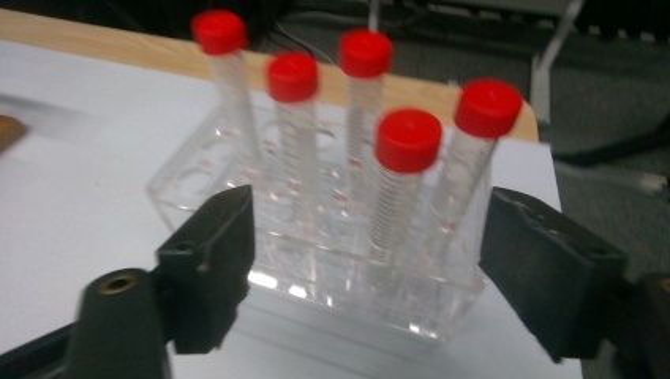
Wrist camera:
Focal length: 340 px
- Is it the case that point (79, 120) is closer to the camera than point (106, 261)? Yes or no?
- No.
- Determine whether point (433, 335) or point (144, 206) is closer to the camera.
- Point (433, 335).
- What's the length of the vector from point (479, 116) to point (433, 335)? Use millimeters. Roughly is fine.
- 128mm.
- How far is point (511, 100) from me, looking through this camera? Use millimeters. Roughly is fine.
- 114mm.
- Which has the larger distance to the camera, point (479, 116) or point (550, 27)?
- Point (550, 27).
